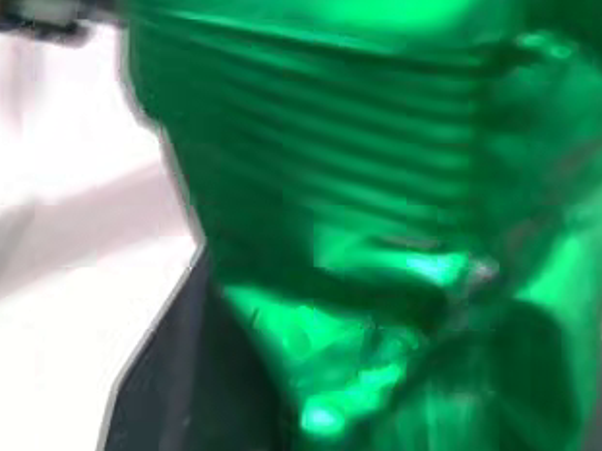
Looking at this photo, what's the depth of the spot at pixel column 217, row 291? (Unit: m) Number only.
0.066
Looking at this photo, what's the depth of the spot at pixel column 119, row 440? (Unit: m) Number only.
0.063
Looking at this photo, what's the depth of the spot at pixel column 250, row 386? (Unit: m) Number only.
0.063
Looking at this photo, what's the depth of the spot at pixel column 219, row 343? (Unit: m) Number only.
0.065
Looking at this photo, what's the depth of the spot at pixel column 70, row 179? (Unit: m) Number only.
0.446
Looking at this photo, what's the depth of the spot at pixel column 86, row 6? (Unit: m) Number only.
0.280
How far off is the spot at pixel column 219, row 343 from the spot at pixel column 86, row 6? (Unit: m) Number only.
0.246
